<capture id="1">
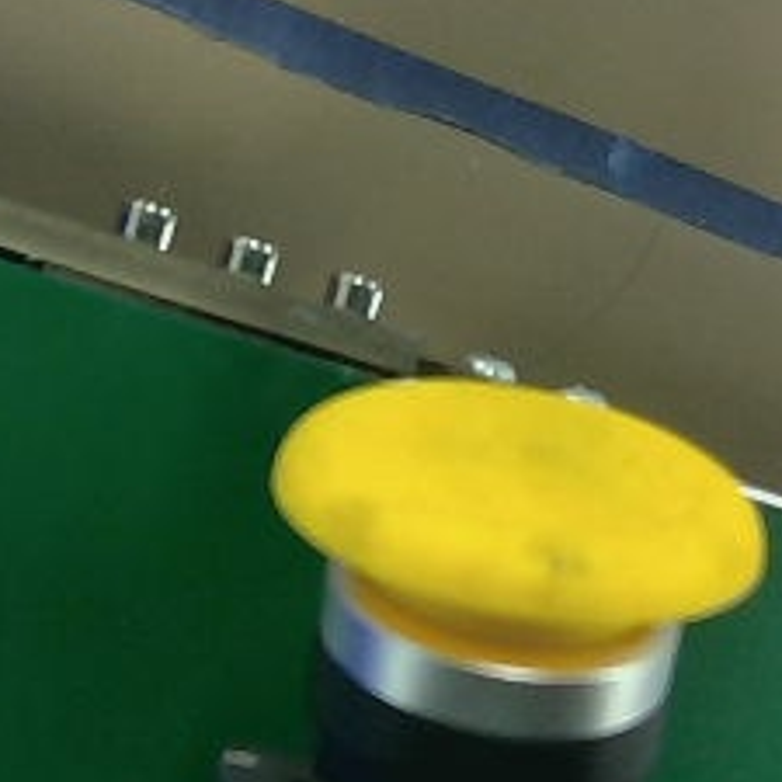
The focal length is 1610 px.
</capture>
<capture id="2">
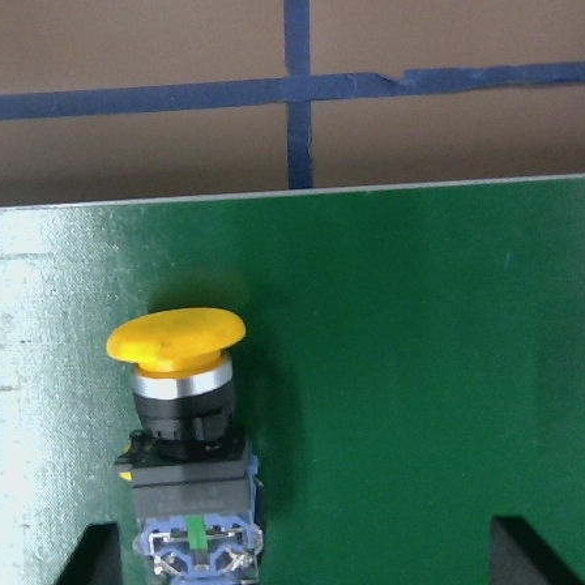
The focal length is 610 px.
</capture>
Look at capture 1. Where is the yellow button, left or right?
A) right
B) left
A
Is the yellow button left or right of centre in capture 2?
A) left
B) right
A
